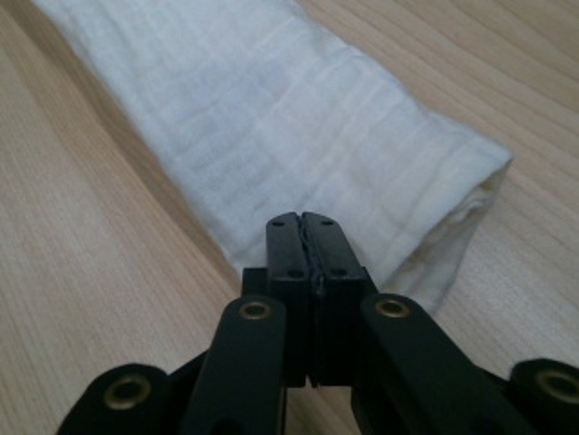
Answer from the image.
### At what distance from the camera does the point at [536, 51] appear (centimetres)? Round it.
Approximately 14 centimetres

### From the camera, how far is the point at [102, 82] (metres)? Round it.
Approximately 0.14 metres

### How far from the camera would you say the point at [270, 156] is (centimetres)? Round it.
Approximately 11 centimetres

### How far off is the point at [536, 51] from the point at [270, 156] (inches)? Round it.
Approximately 4 inches

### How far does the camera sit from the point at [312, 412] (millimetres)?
Approximately 102 millimetres

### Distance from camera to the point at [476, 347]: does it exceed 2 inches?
Yes

